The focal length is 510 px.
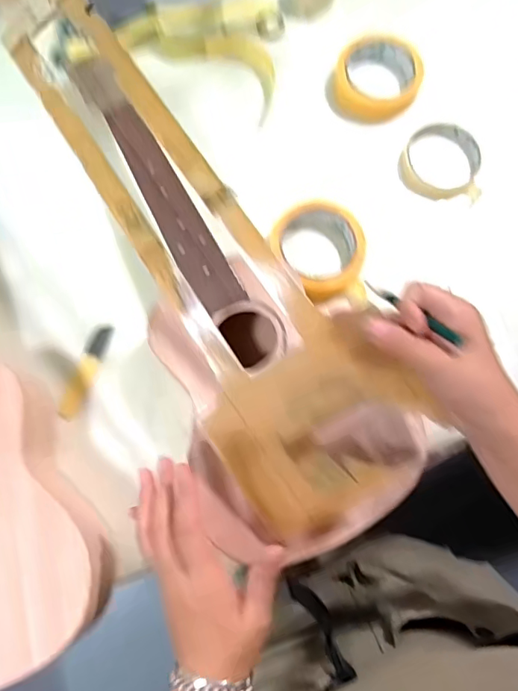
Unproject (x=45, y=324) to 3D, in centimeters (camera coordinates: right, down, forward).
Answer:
(-22.0, -2.2, 52.3)

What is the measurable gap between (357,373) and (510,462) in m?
0.116

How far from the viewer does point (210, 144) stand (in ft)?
2.059

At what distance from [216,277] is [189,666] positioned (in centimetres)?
30.9

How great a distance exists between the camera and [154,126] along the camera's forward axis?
0.387 metres

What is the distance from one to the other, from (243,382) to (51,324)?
247mm

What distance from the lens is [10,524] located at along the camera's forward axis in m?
0.415

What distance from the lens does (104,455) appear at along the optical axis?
0.503 meters

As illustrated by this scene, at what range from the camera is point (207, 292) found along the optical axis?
0.470 metres

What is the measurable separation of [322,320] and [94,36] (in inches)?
11.02

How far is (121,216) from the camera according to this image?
0.399 m

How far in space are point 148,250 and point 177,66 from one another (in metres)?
0.341

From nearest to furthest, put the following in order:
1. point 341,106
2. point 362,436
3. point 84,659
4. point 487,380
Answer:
point 487,380, point 362,436, point 341,106, point 84,659

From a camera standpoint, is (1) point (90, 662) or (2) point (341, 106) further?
(1) point (90, 662)

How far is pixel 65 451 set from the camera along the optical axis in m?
0.502

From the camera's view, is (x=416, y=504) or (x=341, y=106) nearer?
(x=341, y=106)

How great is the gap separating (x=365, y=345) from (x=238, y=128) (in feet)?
1.264

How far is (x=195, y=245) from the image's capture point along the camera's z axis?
1.569 ft

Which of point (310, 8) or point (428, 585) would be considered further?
point (310, 8)

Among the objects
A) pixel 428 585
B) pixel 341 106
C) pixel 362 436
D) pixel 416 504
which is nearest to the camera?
pixel 362 436

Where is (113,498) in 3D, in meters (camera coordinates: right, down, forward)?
(-0.144, 0.152, 0.500)

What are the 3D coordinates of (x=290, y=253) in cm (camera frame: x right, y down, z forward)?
(3.5, -10.2, 55.7)

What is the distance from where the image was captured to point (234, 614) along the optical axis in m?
0.330
